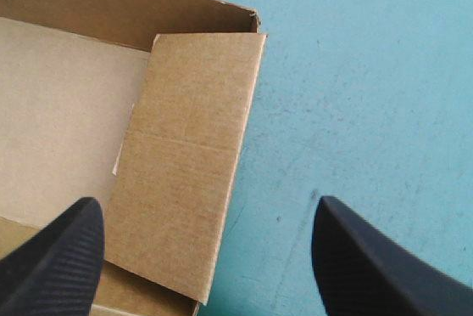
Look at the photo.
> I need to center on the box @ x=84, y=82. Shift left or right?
left
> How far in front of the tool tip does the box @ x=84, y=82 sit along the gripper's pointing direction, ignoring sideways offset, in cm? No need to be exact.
roughly 26 centimeters
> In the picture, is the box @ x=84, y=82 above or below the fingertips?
above
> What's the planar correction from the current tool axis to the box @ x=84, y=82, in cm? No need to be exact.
11 centimeters to the left / 3 centimeters down
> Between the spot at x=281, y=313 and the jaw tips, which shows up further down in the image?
the spot at x=281, y=313
